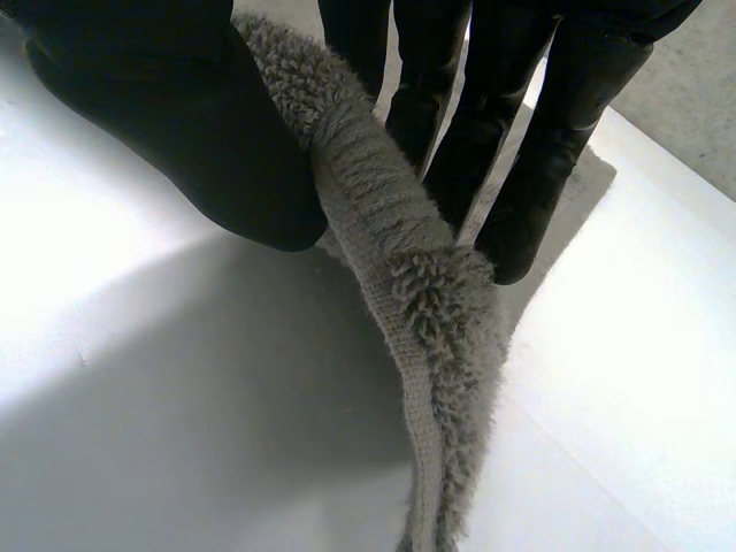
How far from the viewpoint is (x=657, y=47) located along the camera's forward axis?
0.528 metres

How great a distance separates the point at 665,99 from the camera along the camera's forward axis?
0.544m

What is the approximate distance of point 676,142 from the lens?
1.818 ft

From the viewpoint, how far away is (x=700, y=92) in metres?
0.522

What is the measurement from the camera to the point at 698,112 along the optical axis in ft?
1.741
